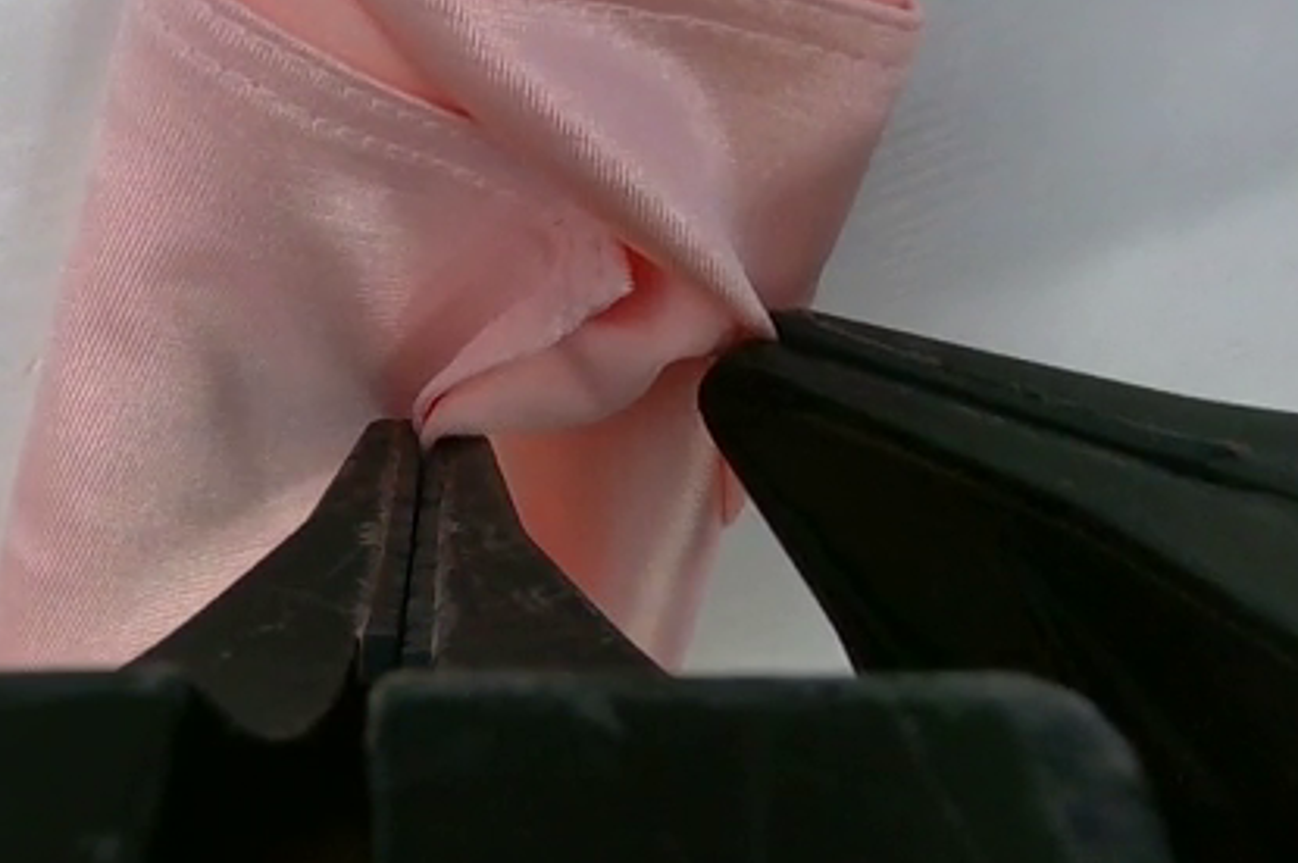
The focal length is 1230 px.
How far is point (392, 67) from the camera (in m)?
0.129
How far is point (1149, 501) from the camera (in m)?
0.099
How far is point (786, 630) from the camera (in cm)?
21.1
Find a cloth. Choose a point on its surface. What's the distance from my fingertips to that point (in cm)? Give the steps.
Where the fingertips would meet: pixel (429, 448), depth ≈ 14.9 cm
Cloth: pixel (486, 132), depth ≈ 13.1 cm
Forward = object depth − fingertip depth = 13.1 − 14.9 = -1.8 cm
Right of the fingertips ≈ 0.7 cm
Down from the fingertips ≈ -3.6 cm
Total distance = √(forward² + right² + down²) = √((-1.8)² + 0.7² + (-3.6)²) = 4.1 cm
